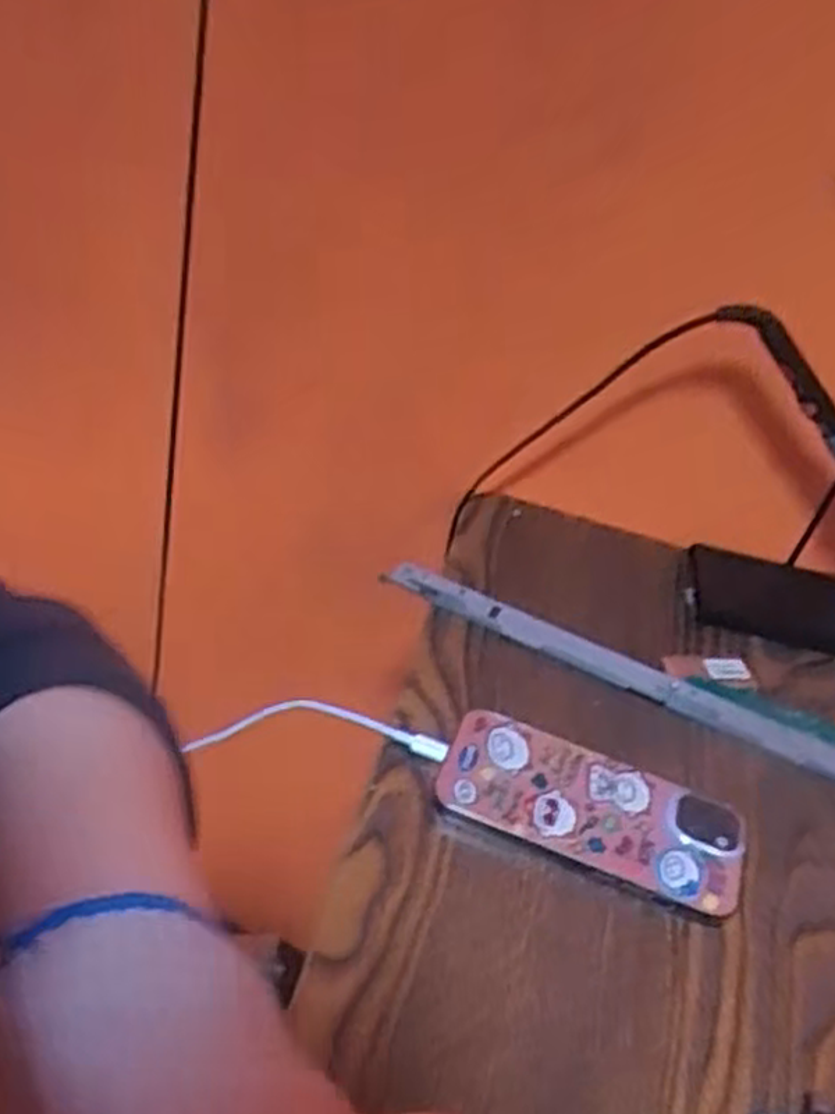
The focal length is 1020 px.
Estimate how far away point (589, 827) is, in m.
0.49
